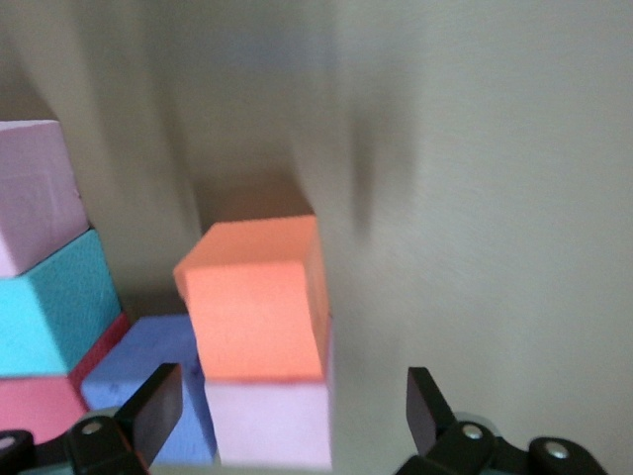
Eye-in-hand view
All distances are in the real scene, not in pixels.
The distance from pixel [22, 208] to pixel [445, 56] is 20.9 centimeters.
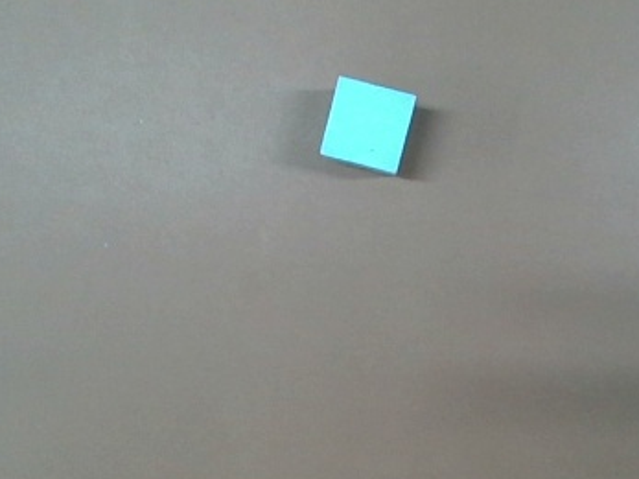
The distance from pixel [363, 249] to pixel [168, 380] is 20.3 centimeters.
